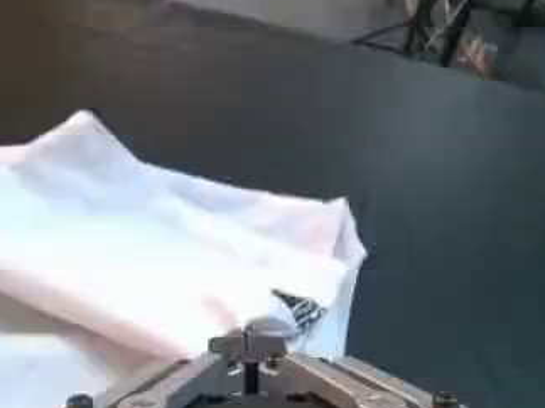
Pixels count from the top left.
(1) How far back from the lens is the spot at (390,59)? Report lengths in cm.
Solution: 58.1 centimeters.
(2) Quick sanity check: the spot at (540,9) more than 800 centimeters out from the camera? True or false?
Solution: False.
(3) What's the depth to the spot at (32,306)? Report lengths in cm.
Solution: 25.7 centimeters.
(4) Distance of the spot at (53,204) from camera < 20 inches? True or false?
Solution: True.
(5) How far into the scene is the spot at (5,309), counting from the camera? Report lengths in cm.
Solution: 25.8 centimeters.
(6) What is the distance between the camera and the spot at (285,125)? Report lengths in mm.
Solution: 447 millimeters.
